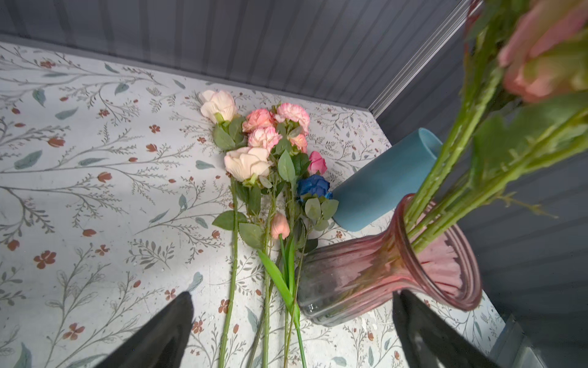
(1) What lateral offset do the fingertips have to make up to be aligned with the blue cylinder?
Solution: Right 14.3 cm.
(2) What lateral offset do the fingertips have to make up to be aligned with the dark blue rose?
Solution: Right 3.5 cm.
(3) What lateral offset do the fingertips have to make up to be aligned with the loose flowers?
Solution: Left 5.0 cm.
